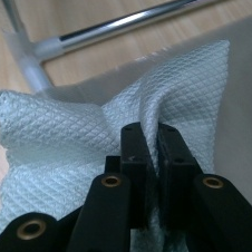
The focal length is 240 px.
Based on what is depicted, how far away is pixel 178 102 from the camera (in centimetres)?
9.9

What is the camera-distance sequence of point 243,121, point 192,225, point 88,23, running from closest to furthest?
point 192,225
point 243,121
point 88,23

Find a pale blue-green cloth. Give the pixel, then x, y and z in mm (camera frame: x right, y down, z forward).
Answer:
(56, 153), at (-27, 11, 93)

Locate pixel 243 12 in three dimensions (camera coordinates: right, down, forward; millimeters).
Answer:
(88, -85, 181)

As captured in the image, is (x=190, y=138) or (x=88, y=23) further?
(x=88, y=23)

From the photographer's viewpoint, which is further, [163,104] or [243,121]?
[243,121]

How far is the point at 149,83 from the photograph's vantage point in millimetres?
102

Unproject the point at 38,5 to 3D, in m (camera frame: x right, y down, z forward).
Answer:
(-0.060, -0.084, 0.165)

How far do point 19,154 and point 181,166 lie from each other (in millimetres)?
60

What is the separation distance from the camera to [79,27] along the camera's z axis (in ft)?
0.52

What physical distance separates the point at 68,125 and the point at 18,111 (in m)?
0.02

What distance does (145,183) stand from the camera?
0.241 ft

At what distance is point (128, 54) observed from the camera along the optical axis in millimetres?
152

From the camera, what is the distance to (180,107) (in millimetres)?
102

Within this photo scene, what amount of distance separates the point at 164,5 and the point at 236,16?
55mm

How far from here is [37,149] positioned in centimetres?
9.2

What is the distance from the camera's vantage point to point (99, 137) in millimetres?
96

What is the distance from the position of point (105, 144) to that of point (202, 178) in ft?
0.14
